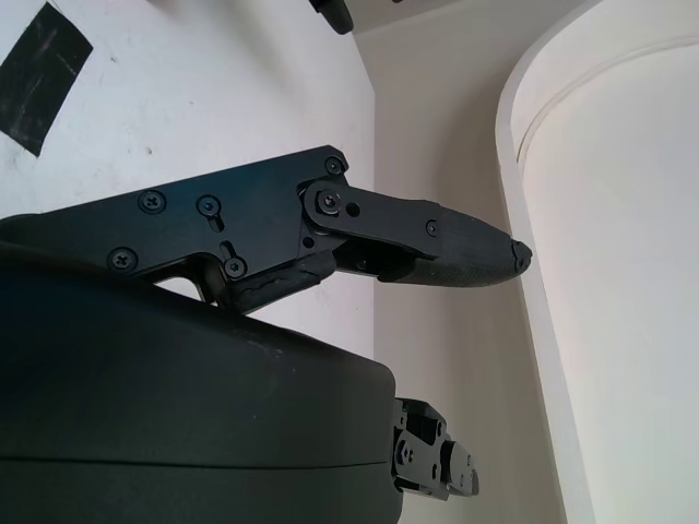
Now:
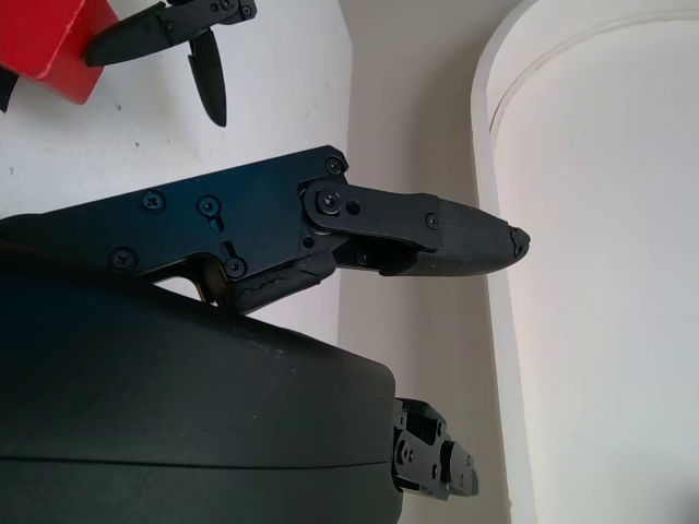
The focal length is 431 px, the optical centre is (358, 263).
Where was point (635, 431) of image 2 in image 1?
out of view
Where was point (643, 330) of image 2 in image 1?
out of view
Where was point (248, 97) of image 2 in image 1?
[276, 140]
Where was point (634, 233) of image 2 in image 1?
[681, 258]
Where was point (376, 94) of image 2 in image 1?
[399, 135]
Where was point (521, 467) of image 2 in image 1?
[582, 520]
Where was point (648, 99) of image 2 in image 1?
[680, 122]
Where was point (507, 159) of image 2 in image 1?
[537, 190]
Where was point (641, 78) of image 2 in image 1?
[670, 101]
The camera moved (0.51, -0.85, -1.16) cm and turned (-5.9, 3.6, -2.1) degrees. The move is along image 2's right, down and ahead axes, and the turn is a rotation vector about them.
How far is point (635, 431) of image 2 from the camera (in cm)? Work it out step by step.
Match in image 1: out of view, so can't triangulate
Estimated depth ≈ 51.8 cm
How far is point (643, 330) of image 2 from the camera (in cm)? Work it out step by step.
Match in image 1: out of view, so can't triangulate
Estimated depth ≈ 55.5 cm
